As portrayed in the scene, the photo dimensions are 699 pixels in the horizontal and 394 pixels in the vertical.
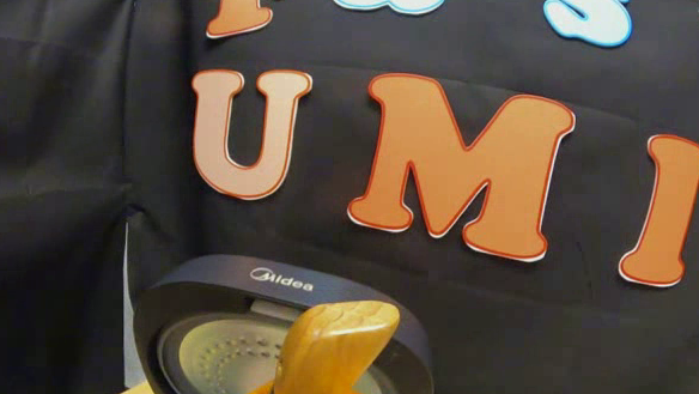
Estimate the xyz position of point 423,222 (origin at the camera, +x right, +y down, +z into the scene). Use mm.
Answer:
(133, 50, 677)

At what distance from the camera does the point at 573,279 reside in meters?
0.607

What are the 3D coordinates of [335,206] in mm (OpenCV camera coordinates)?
(-26, 21, 722)

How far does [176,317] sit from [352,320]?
0.166 metres

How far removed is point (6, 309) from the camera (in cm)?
55.4

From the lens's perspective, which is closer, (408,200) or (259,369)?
(259,369)

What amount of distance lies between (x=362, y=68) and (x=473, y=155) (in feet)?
0.896

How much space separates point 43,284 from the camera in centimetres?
66.4

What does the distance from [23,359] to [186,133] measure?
785mm

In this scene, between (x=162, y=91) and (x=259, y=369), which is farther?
(x=162, y=91)

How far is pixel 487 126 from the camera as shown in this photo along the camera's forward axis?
2.069 feet

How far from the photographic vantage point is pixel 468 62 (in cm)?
63.6

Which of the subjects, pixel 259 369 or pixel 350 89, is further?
pixel 350 89

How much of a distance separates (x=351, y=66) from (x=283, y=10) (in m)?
0.225

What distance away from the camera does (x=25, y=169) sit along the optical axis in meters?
0.613

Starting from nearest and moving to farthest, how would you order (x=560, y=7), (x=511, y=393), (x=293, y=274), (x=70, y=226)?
(x=293, y=274), (x=560, y=7), (x=511, y=393), (x=70, y=226)

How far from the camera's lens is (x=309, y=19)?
71.2 centimetres

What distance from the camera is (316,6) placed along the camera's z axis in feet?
2.317

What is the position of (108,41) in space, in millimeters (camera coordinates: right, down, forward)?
(-629, -492, 798)

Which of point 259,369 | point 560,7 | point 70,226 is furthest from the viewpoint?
point 70,226

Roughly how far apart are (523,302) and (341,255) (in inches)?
14.42

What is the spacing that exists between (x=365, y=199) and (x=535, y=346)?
1.546 ft

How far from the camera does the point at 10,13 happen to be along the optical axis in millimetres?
482
